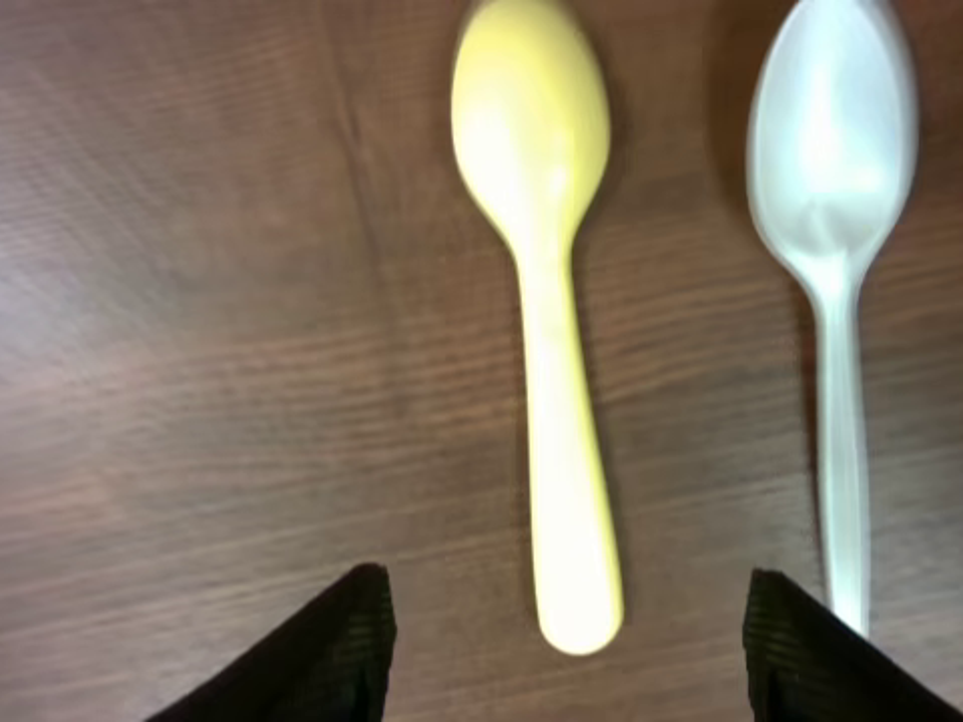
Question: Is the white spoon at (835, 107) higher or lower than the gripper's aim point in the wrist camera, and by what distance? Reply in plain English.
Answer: A correction of 0.063 meters up.

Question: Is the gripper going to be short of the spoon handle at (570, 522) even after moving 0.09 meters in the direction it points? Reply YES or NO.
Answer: NO.

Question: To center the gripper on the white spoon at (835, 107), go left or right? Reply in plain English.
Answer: I'd say right.

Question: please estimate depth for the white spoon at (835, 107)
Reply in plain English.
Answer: Maybe 0.139 meters.

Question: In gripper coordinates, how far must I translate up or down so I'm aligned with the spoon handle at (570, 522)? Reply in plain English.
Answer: Shift 0.032 meters down.

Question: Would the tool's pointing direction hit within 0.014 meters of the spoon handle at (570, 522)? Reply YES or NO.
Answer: NO.

